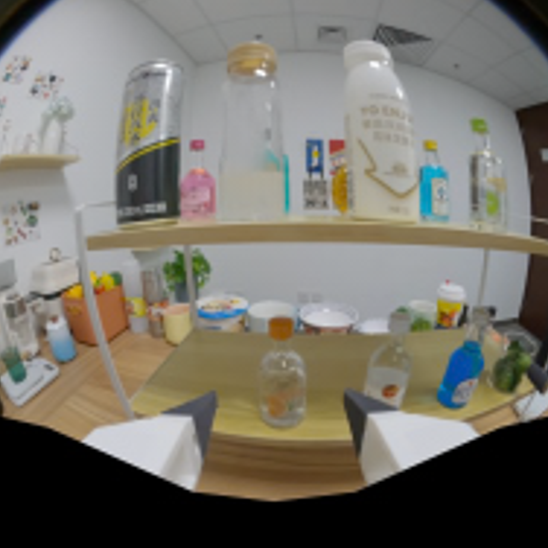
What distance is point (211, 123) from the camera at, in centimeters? 182.8
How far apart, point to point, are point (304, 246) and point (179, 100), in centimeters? 184.9
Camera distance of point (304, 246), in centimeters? 198.0
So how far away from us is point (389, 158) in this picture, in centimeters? 13.3
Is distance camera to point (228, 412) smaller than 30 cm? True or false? True.
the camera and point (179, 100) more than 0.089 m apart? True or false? True.
